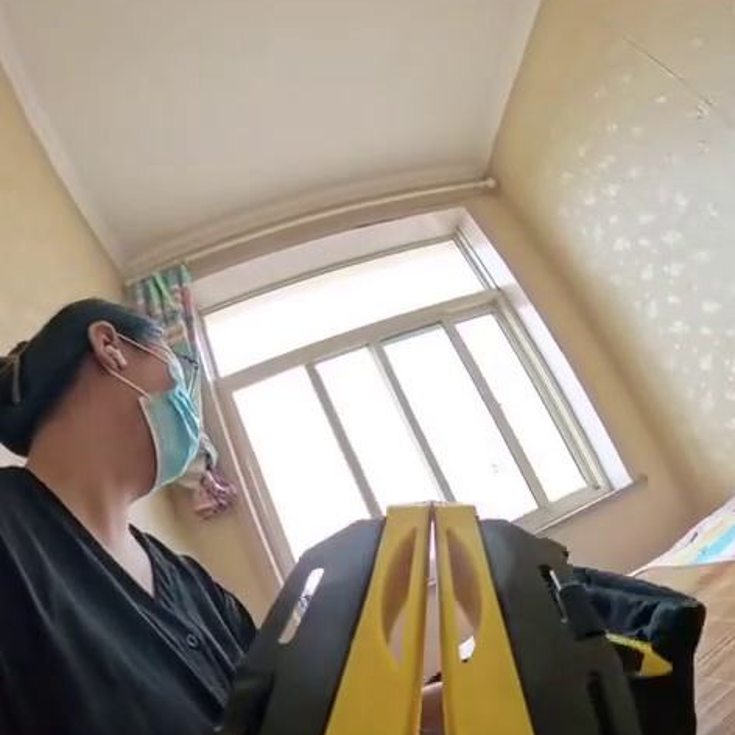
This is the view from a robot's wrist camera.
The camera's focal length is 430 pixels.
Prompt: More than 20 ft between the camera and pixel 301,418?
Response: no

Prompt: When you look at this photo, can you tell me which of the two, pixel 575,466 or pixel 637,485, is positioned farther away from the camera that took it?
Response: I think pixel 575,466.

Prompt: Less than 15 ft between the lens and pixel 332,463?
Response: yes

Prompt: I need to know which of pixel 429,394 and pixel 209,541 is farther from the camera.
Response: Farther: pixel 429,394

